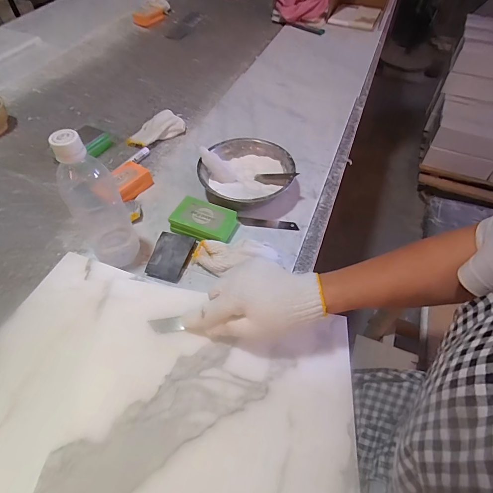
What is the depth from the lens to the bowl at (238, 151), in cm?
59.0
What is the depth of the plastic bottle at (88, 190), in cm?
42.9
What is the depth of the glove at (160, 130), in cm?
70.1
